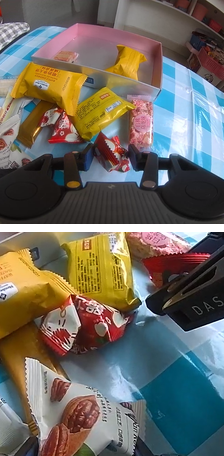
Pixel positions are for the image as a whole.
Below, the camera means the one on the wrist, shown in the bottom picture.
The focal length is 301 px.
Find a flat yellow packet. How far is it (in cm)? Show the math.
Position in the image: (102, 270)
Endpoints: (69, 283), (132, 268)
Span in pixels = √((132 − 69)² + (283 − 268)²) = 65 px
True span ≈ 5.0 cm
Distance from the camera = focal length × true span / span in pixels = 301 × 5.0 / 65 = 23.2 cm
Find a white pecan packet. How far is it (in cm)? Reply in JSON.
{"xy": [76, 434], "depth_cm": 12.2}
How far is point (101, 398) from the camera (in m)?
0.134
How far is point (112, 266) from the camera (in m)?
0.221
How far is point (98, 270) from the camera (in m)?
0.221
